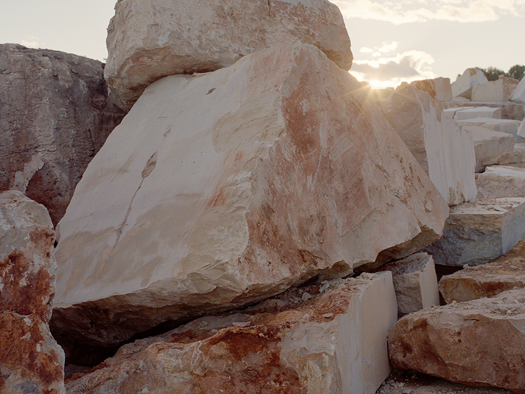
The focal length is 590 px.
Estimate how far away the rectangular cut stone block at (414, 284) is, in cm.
272.9
